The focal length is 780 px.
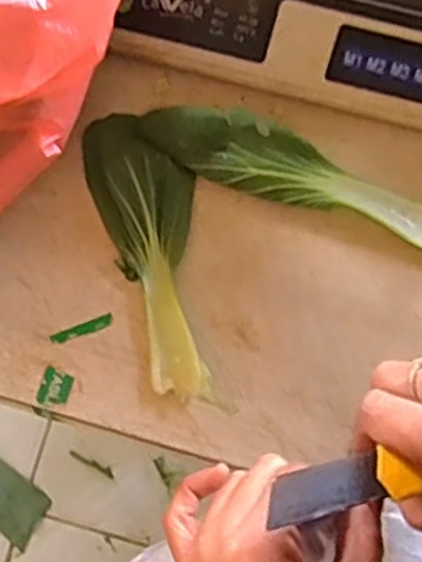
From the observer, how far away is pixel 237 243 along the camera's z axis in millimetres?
501

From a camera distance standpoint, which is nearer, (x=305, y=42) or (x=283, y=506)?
(x=283, y=506)

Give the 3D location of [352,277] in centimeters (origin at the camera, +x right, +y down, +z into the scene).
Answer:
(8.9, -0.3, 50.6)

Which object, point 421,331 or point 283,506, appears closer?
point 283,506

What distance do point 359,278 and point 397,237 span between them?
37 mm

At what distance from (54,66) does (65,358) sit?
18.9 cm

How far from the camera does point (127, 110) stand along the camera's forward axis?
52.4cm

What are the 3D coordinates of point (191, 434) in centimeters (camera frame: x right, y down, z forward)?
(-1.2, 9.1, 46.7)

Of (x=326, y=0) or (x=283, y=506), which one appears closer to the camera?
(x=283, y=506)

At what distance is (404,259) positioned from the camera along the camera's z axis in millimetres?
512

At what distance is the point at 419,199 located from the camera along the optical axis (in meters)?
0.540

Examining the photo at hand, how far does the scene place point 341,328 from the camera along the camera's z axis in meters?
0.493

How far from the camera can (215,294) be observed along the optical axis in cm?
48.9

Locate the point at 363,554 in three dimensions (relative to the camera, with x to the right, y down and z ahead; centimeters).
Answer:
(5.8, 10.5, 31.0)

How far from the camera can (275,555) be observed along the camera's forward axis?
11.14 inches

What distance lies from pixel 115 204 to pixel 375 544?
262 mm

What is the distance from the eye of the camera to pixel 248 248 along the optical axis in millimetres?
501

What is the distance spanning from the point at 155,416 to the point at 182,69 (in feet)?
0.757

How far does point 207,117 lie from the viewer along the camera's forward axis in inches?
19.81

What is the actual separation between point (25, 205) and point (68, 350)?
0.321 feet

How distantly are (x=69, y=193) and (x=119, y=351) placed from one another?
0.109m
